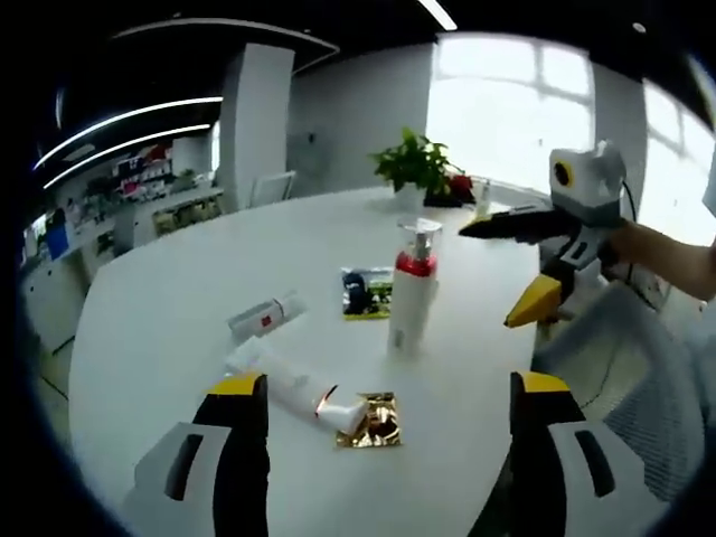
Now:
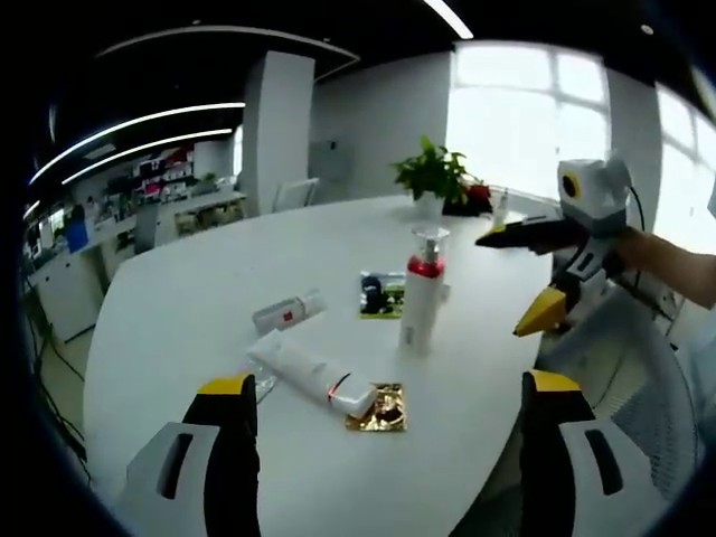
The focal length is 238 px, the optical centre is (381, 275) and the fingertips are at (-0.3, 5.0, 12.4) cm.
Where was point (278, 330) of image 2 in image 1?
[256, 337]
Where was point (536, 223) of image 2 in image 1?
[524, 213]
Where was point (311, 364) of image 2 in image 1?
[292, 376]
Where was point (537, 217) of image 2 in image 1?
[525, 207]
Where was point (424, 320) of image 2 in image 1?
[416, 322]
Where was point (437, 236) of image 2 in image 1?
[427, 229]
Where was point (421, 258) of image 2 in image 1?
[410, 255]
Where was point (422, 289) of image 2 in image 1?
[412, 288]
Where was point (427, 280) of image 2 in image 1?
[419, 278]
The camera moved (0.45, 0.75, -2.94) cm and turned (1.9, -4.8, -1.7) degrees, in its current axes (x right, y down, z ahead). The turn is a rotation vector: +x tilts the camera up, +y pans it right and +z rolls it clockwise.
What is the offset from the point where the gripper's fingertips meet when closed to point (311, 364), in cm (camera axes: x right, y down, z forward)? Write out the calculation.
Match in image 1: (292, 376)
Lens distortion: too large to triangulate
Depth: about 25.1 cm
Right of the camera: about -8.0 cm
Down from the camera: about 10.1 cm
Offset = (right, down, depth) - fingertips = (-8.0, 10.1, 25.1) - (-0.3, 5.0, 12.4) = (-7.7, 5.1, 12.7) cm
If I closed now, would that point be between the fingertips? no
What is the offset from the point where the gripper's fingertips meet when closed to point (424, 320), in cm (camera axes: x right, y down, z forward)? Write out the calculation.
Match in image 1: (416, 322)
Lens distortion: small
Corrected for the turn = (416, 322) rotated by (-1.9, 4.8, 1.7) degrees = (435, 332)
Disparity in y = 332 - 320 = 12 px
Pixels from centre = 332 - 275 = 57 px
Depth = (focal length * move down - pixels from centre * move ahead) / disparity = (238 * 0.75 - 57 * (-2.94)) / 12 = (178.5 - (-167.58)) / 12 = 346.08 / 12 = 28.8 cm
Right of the camera: about 5.3 cm
Down from the camera: about 5.6 cm
Offset = (right, down, depth) - fingertips = (5.3, 5.6, 28.8) - (-0.3, 5.0, 12.4) = (5.6, 0.6, 16.4) cm
If I closed now, would that point be between the fingertips? no
